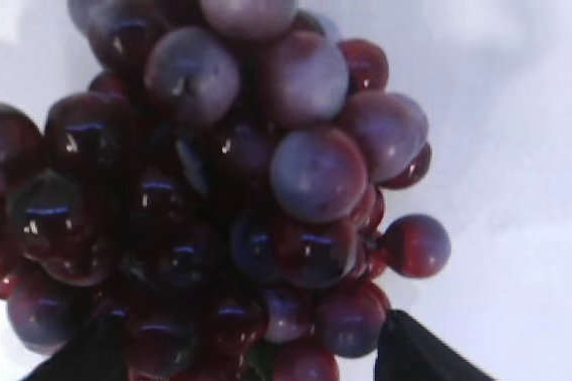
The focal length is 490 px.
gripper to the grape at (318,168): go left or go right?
right

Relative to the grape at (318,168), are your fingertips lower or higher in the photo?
lower

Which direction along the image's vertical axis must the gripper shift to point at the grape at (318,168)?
up

